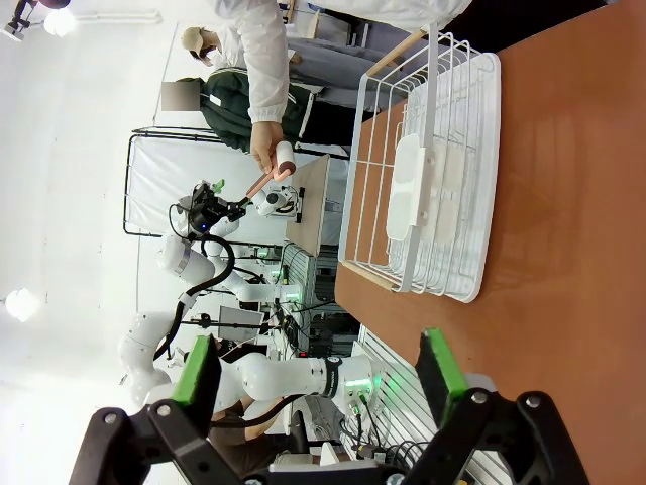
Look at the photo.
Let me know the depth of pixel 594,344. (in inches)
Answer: about 13.0in
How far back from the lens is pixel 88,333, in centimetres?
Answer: about 289.7cm
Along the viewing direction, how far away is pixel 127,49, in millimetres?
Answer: about 2643mm
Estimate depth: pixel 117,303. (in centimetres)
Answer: about 294.6cm
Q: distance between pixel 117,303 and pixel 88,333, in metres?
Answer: about 0.465m
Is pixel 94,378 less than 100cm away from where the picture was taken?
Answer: no
